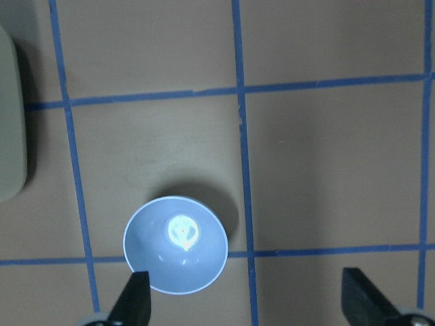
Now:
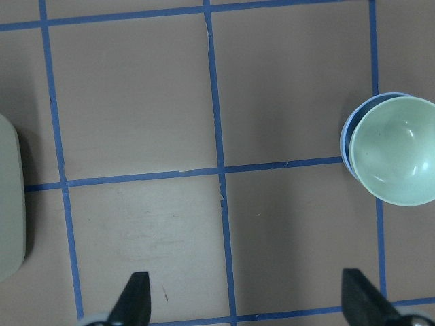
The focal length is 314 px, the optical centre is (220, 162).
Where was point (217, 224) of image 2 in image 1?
[234, 151]
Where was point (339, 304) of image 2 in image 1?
[368, 244]
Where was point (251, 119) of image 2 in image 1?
[277, 27]
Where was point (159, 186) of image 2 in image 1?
[170, 106]
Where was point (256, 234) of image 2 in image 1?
[278, 163]
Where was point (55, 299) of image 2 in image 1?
[61, 227]
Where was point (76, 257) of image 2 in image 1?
[81, 183]
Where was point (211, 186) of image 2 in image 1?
[229, 108]
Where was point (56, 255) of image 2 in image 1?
[60, 181]
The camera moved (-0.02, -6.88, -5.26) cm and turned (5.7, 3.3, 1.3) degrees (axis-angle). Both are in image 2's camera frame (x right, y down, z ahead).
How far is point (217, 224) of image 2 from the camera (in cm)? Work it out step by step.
Same point in image 1: (234, 151)
Lens distortion: small
Without the rotation = (234, 151) rotated by (-5.7, -3.3, -1.3) degrees = (216, 182)
Disparity in y = 182 - 224 = -42 px
Pixels from centre = 182 - 162 = 20 px
Depth = (focal length × move down - pixels from centre × move ahead) / disparity = (314 × (-6.88) - 20 × (-5.26)) / (-42) = (-2160.32 - (-105.2)) / (-42) = -2055.12 / (-42) = 48.9 cm
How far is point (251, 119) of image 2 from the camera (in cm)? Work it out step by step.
Same point in image 1: (277, 27)
Lens distortion: small
Without the rotation = (277, 27) rotated by (-5.7, -3.3, -1.3) degrees = (254, 63)
Disparity in y = 63 - 119 = -56 px
Pixels from centre = 63 - 162 = -99 px
Depth = (focal length × move down - pixels from centre × move ahead) / disparity = (314 × (-6.88) - (-99) × (-5.26)) / (-56) = (-2160.32 - 520.74) / (-56) = -2681.06 / (-56) = 47.9 cm
